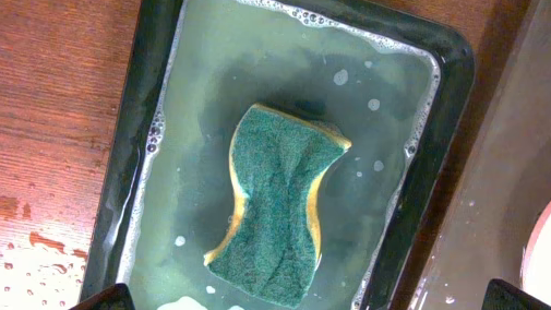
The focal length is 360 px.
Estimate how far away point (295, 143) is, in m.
0.216
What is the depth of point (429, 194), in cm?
23.9
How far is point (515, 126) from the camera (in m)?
0.244
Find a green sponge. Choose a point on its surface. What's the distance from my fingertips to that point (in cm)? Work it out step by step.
Where the fingertips would meet: at (307, 301), depth ≈ 9.5 cm
Green sponge: at (284, 148), depth ≈ 21.6 cm
Ahead = object depth − fingertip depth = 21.6 − 9.5 = 12.1 cm
Right of the fingertips ≈ -1.5 cm
Down from the fingertips ≈ -5.0 cm
Distance = √(ahead² + right² + down²) = √(12.1² + (-1.5)² + (-5.0)²) = 13.2 cm
